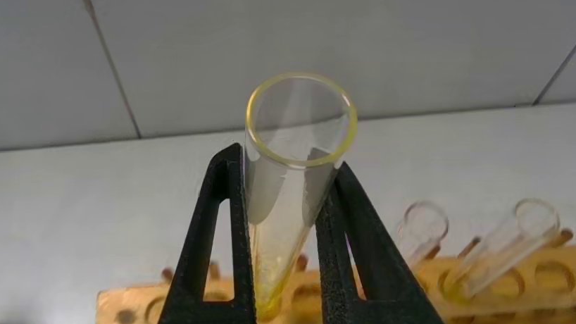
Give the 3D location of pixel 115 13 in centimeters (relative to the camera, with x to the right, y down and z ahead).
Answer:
(-12.9, -11.1, 33.0)

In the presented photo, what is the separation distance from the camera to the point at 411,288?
84 millimetres

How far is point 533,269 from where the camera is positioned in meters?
0.300

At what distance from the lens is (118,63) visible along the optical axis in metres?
0.368

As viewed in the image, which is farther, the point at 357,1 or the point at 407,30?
the point at 407,30

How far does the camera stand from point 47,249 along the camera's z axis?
0.380 m

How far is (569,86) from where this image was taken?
47.9 cm

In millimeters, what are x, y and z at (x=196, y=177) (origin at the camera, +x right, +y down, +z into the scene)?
(-88, 15, 428)

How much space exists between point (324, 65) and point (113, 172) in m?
0.223

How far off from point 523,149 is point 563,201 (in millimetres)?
60

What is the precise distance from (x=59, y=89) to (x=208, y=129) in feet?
0.472

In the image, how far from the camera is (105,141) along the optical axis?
0.449 metres

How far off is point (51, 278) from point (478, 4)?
0.414 m

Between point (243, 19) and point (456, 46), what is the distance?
0.187m

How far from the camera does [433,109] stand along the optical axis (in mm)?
479

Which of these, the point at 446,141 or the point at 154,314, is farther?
the point at 446,141

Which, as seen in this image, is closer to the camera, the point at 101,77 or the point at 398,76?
the point at 101,77

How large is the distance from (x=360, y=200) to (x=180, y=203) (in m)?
0.325

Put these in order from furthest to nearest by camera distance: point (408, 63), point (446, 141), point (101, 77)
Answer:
point (446, 141) → point (408, 63) → point (101, 77)

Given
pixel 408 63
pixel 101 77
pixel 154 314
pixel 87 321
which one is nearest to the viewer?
pixel 154 314

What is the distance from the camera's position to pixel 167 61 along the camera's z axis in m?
0.375

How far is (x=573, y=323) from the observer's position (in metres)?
0.363

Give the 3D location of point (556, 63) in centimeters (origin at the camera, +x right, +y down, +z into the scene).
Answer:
(24.6, -9.0, 44.7)
